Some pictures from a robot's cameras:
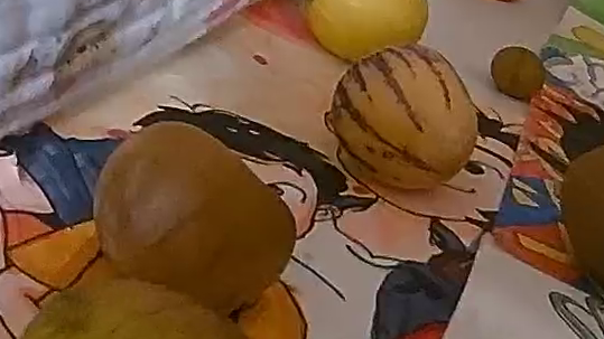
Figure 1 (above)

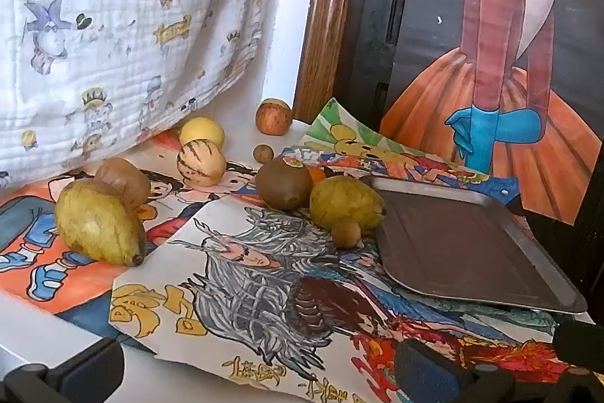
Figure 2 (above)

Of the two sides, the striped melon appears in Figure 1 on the right.
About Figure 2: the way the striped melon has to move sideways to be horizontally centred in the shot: right.
